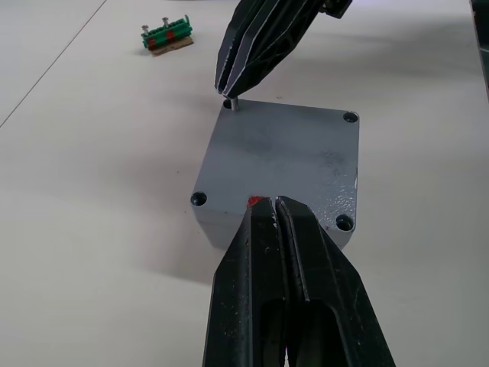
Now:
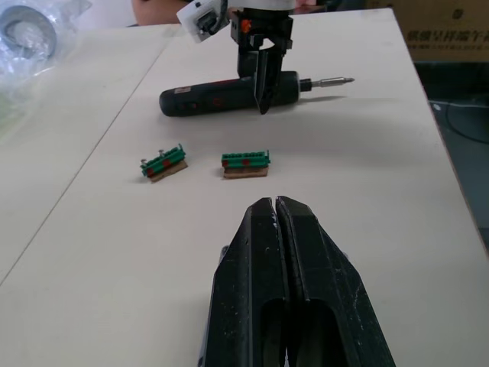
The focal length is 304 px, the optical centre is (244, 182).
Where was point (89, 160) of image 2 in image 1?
[86, 30]
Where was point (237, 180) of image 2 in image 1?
hidden
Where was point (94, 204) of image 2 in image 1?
[89, 72]
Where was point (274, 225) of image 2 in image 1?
on the gripper
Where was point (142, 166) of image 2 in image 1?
[143, 34]
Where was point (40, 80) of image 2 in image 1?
out of view
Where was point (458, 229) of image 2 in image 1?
[475, 128]
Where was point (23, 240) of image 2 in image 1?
[13, 100]
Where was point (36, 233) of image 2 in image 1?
[26, 95]
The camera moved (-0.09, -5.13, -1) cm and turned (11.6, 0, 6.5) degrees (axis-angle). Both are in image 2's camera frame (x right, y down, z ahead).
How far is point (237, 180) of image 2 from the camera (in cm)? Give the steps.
In image 1: hidden, so can't triangulate
Estimated depth ≈ 30.4 cm
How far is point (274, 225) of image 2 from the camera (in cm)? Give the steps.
In image 1: it moves with the camera, so can't triangulate
Estimated depth ≈ 7.5 cm
